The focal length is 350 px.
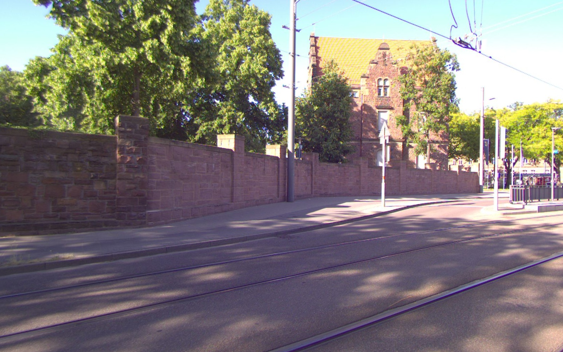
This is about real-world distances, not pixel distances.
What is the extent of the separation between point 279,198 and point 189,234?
29.5 ft

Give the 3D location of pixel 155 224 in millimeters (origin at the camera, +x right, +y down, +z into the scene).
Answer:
(-3328, 1238, 9291)

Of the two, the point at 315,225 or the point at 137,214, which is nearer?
the point at 137,214

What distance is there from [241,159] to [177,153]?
3.48 meters

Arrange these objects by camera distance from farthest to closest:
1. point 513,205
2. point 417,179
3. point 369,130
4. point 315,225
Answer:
1. point 369,130
2. point 417,179
3. point 513,205
4. point 315,225

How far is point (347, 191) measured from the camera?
23327mm

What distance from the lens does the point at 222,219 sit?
1013 centimetres

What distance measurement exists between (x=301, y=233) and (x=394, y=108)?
37.7 meters

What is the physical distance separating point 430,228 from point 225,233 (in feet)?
20.1

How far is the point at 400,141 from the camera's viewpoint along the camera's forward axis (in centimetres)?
4347

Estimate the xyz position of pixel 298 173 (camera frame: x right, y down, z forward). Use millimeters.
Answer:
(950, -117, 19305)

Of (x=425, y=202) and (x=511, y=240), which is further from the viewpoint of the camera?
(x=425, y=202)

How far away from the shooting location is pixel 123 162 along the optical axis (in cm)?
893

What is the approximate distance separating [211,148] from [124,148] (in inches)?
133

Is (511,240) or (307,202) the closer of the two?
(511,240)

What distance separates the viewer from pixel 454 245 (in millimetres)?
7733

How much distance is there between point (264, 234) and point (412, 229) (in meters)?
4.36

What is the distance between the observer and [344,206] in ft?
49.3

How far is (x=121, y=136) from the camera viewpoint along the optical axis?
8917 mm

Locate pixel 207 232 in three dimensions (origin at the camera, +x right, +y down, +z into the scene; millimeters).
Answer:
(-1761, 1297, 8329)

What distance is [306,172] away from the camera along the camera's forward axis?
810 inches

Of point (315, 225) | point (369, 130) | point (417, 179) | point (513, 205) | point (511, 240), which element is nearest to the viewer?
point (511, 240)

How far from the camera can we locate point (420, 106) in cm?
3831
